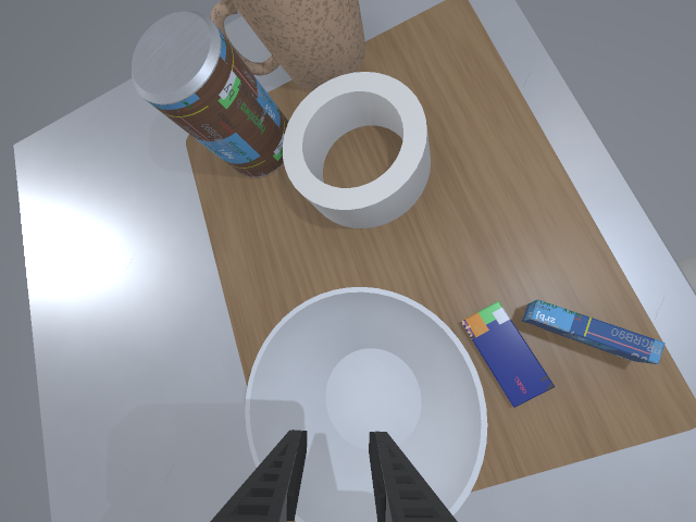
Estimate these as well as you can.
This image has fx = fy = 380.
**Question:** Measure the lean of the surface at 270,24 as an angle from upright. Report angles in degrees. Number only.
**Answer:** 3

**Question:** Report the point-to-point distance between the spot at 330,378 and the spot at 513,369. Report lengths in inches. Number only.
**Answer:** 5.1

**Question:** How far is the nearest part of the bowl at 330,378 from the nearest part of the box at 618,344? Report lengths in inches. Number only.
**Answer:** 1.9

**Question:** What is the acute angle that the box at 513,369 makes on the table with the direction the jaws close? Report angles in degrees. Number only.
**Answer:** 60

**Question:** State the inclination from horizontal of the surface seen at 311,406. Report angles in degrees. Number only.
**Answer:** 47

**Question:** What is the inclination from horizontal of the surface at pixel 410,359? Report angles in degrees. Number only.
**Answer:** 45

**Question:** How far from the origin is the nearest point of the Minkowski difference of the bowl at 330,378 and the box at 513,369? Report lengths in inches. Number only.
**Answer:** 1.3

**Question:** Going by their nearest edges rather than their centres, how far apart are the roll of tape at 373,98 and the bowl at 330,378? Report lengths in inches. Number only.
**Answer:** 2.2

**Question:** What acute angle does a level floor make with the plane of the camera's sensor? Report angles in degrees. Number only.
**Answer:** 19

